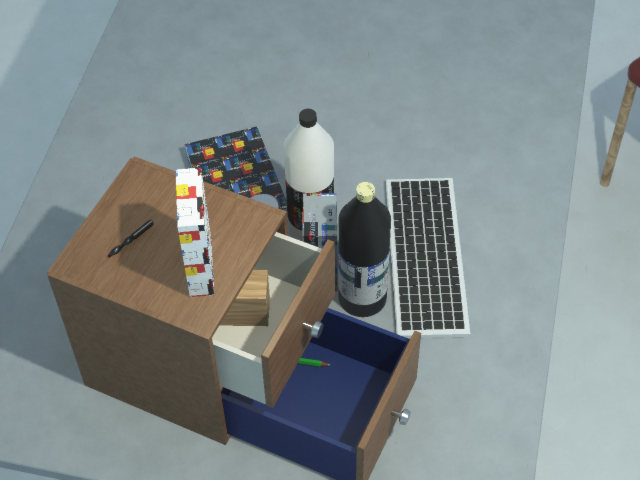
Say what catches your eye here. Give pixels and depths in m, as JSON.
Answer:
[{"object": "keyboard", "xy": [426, 259], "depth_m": 2.219}]

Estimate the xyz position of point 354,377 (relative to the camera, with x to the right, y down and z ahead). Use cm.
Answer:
(6.0, 23.7, 207.3)

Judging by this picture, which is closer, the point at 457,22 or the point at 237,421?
the point at 237,421

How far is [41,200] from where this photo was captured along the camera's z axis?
2.33 meters

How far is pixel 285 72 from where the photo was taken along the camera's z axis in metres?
2.53

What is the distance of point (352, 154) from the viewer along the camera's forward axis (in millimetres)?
2393

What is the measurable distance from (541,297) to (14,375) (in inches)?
37.38

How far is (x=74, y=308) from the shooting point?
1865 millimetres

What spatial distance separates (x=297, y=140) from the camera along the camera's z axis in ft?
6.77

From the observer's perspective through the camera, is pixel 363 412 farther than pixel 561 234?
No

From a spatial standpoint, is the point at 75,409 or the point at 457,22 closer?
the point at 75,409

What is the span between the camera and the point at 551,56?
2550mm

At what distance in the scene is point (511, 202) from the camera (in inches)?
91.15

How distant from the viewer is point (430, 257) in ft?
7.28

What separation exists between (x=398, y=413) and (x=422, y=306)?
272 millimetres

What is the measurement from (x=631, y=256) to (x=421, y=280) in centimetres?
131.4

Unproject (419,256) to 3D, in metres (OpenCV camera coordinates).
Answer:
(0.184, 0.031, 2.220)

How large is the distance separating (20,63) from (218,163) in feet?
5.53
